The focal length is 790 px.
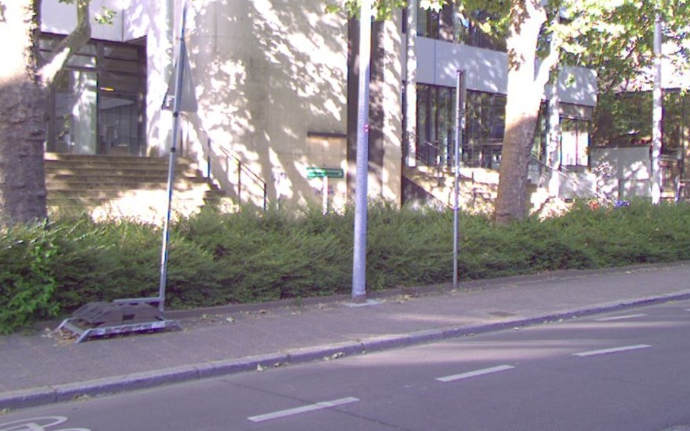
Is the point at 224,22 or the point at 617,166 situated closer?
the point at 224,22

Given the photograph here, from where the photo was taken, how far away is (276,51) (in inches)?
768

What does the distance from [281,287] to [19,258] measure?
3.30 meters

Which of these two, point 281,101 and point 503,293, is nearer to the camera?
point 503,293

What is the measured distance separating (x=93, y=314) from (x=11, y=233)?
4.20 ft

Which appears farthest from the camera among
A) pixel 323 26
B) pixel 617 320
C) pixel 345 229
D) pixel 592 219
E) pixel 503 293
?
pixel 323 26

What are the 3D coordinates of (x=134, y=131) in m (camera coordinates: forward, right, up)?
(24.59, -6.61, 2.54)

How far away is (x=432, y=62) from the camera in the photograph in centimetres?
2997

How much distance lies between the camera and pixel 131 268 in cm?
889

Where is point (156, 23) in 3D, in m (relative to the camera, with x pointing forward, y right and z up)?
(20.35, -4.90, 4.81)

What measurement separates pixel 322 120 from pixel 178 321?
12.6m

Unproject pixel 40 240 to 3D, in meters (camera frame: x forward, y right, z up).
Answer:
(8.21, -3.18, -0.25)

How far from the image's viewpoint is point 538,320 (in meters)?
10.1

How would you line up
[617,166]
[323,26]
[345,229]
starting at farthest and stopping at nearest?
[617,166]
[323,26]
[345,229]

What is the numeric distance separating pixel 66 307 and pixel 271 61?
1201 centimetres

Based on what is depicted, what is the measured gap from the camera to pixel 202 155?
1908 cm

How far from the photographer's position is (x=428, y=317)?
9.58 metres

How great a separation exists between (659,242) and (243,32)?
10557 millimetres

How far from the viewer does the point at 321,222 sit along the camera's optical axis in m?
12.5

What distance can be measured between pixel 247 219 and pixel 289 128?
8905 mm

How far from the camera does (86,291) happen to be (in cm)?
853

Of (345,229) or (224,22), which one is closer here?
(345,229)

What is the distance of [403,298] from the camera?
35.1ft
